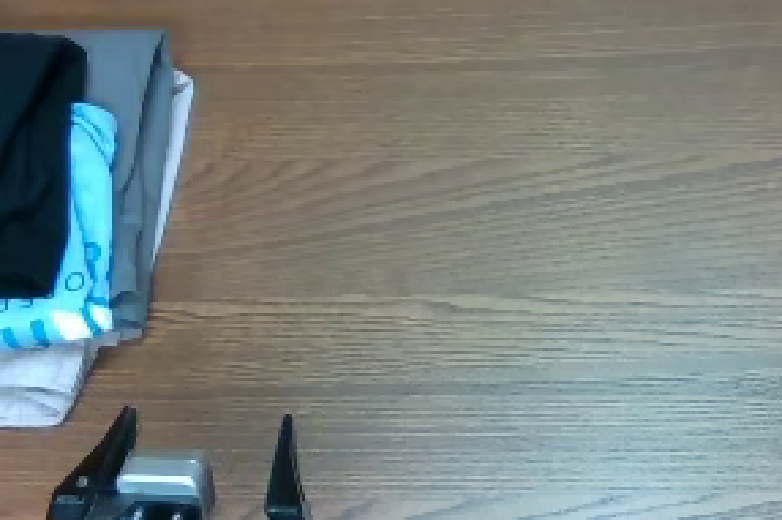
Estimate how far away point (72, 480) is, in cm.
70.4
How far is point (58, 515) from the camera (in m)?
0.70
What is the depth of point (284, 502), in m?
0.69
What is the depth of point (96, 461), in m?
0.72
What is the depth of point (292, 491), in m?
0.70
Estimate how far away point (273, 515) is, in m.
0.70
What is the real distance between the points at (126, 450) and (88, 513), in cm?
7.2
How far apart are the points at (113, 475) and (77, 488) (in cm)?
5.1
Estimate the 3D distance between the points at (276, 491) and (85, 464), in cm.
11.4
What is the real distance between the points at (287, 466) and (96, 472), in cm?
10.9
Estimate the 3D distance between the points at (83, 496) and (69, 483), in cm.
1.3
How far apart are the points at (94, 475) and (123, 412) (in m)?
0.05
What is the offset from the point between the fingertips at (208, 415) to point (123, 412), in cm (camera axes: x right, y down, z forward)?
-4.8, -0.2, -0.9
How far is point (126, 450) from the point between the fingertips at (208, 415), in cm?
5.4
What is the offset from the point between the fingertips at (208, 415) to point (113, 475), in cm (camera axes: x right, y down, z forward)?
-5.6, 3.6, -0.7
